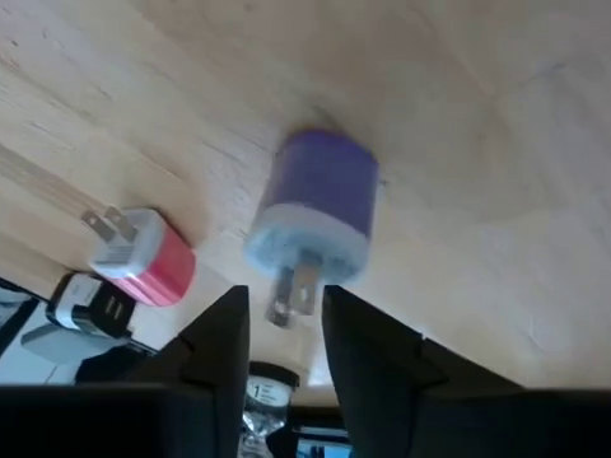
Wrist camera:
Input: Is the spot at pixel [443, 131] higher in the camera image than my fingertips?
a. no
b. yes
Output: b.
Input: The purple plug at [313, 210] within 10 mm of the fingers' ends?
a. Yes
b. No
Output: b.
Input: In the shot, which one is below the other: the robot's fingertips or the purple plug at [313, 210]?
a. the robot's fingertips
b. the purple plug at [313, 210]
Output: a.
